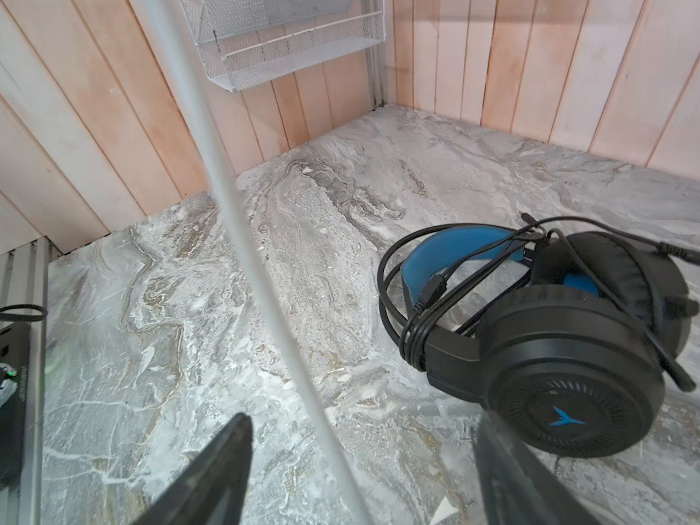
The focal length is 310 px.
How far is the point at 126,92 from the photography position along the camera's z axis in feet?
1.703

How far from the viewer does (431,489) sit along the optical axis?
21.0 cm

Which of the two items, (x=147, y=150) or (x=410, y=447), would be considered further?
(x=147, y=150)

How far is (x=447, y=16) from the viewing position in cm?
56.8

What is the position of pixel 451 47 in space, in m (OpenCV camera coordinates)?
(0.200, -0.397, 0.588)

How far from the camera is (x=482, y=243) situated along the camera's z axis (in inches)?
12.56

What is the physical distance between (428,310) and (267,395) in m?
0.155

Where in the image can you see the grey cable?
[238, 229]

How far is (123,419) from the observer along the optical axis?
0.284 meters

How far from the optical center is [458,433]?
229 millimetres

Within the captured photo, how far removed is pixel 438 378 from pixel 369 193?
30.6 centimetres

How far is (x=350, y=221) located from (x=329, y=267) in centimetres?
8.4

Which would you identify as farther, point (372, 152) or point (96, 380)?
point (372, 152)

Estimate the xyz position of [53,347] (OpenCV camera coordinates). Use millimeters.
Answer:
(-323, 86, 358)

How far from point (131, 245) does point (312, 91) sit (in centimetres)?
46.9

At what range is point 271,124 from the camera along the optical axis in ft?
2.226

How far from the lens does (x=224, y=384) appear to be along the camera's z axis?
0.291 m

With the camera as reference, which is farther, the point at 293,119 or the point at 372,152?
the point at 293,119
